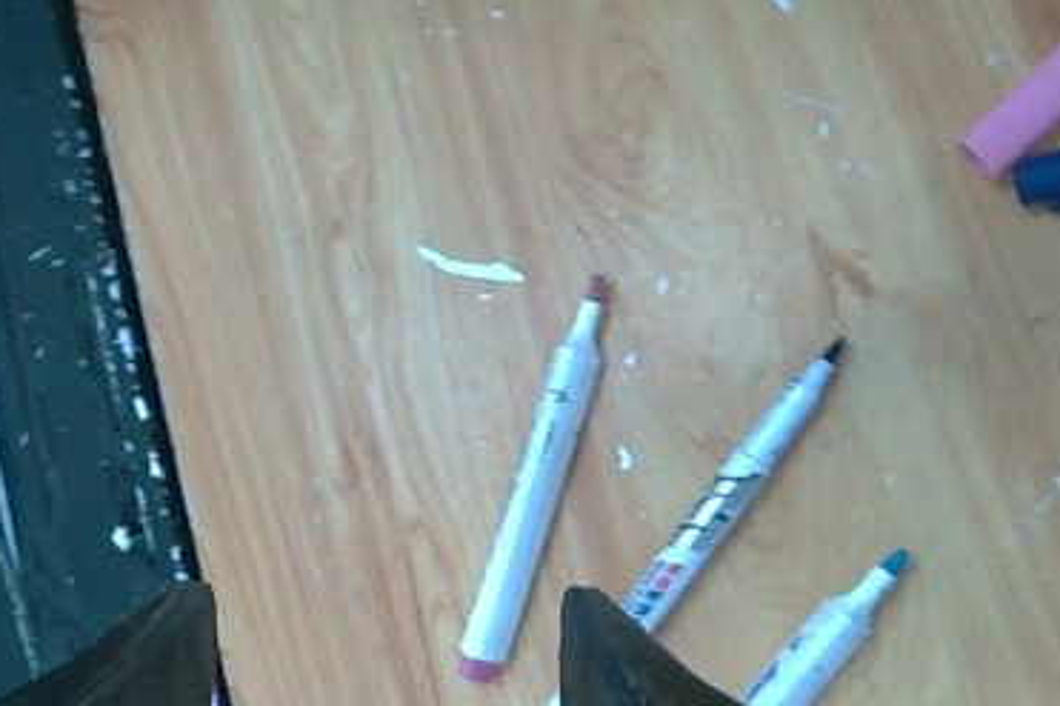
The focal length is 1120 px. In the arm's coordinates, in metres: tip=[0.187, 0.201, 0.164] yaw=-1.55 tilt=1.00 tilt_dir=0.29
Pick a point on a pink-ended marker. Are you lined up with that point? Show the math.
Pink-ended marker: at (575, 364)
Going straight down, the gripper lands at: (629, 590)
Offset right in the picture ≈ -0.012 m
Offset up in the picture ≈ 0.058 m
Picture right, in the arm's axes = (cos(yaw), sin(yaw)) = (cos(-1.55), sin(-1.55)) = (0.021, -1.000)
Picture up, in the arm's axes = (-sin(yaw), cos(yaw)) = (1.000, 0.021)
Move = offset right × picture right + offset up × picture up = -0.012 × (0.021, -1.000) + 0.058 × (1.000, 0.021) = (0.058, 0.013) m
Target = tip + move = (0.187, 0.201) + (0.058, 0.013) = (0.245, 0.214) m
Distance to move = √(0.058² + 0.013²) = 0.059 m
Lined up (within 0.02 m)? 0.059 ≥ 0.02, so no
